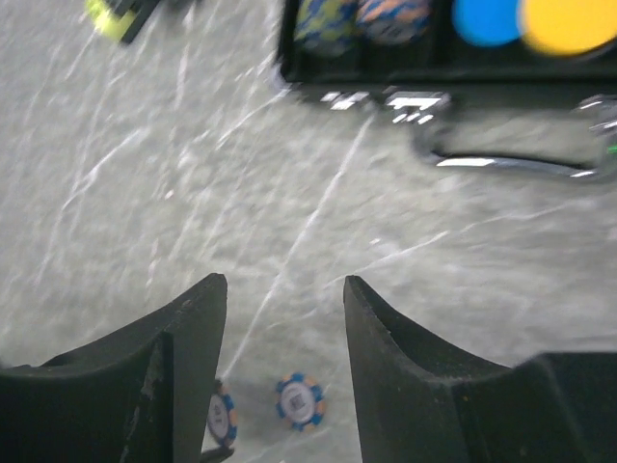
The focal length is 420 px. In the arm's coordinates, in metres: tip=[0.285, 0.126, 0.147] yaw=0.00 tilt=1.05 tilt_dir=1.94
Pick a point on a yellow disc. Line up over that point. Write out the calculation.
Yellow disc: pixel (569, 26)
Spot straight below the gripper: (407, 273)
Gap right in the image: about 0.093 m
Gap up in the image: about 0.125 m
Image right, in the arm's axes = (cos(yaw), sin(yaw)) = (cos(0.00), sin(0.00)) = (1.000, 0.000)
Image up, in the arm's axes = (-sin(yaw), cos(yaw)) = (0.000, 1.000)
Move = gap right * image right + gap up * image up = 0.093 * (1.000, 0.000) + 0.125 * (0.000, 1.000) = (0.093, 0.125) m
Target = tip + move = (0.285, 0.126) + (0.093, 0.125) = (0.378, 0.251) m
Distance to move = sqrt(0.093^2 + 0.125^2) = 0.156 m
Already lined up (within 0.02 m)? 0.156 >= 0.02, so no
